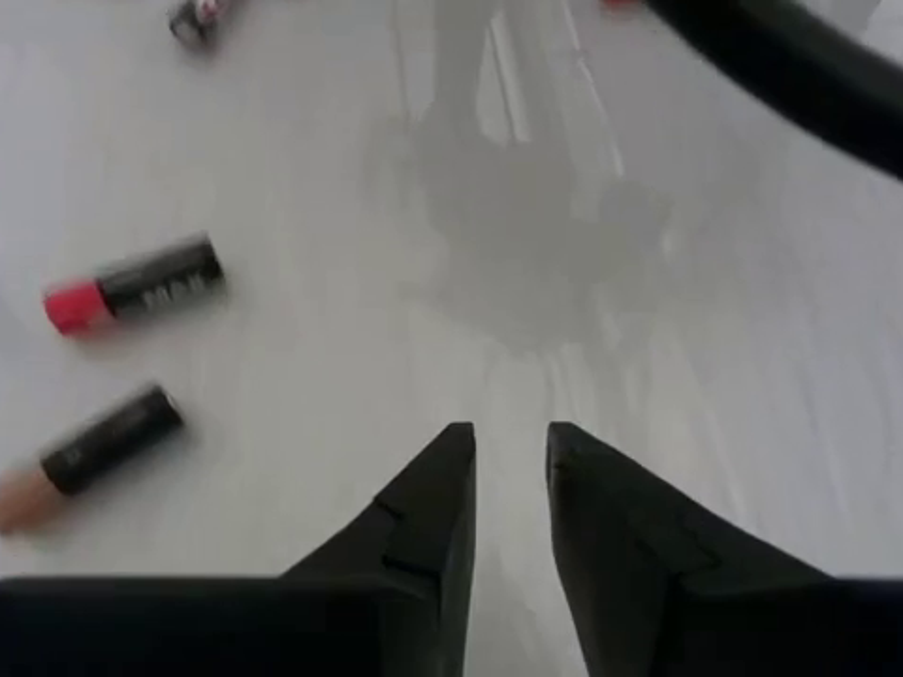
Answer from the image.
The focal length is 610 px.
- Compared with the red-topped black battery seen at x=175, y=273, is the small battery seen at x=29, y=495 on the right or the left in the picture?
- Left
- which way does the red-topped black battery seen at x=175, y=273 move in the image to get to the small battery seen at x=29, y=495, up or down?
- Down
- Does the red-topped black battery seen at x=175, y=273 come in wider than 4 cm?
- No
